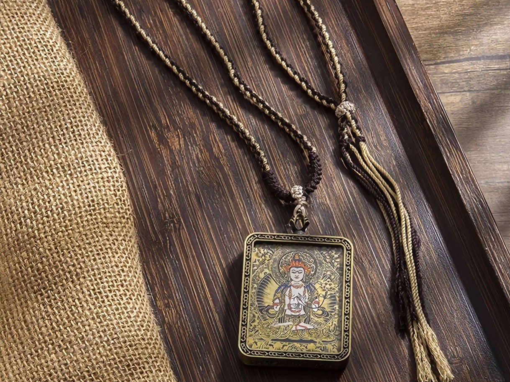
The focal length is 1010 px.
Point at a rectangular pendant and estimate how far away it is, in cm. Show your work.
Pixel: (296, 300)
Endpoints: (293, 365), (300, 235)
Apparent span = sqrt((300 - 293)**2 + (365 - 235)**2) = 130 px
Real span ~ 4.3 cm
Distance from the camera = focal length * real span / apparent span = 1010 * 4.3 / 130 = 33.4 cm
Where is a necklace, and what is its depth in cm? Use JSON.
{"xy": [351, 150], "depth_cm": 36.6}
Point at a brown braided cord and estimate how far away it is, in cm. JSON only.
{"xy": [342, 110], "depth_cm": 36.8}
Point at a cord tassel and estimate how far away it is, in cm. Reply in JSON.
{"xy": [399, 257], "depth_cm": 34.7}
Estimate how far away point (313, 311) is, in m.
0.332
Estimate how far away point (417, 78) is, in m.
0.373
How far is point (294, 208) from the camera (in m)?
0.351
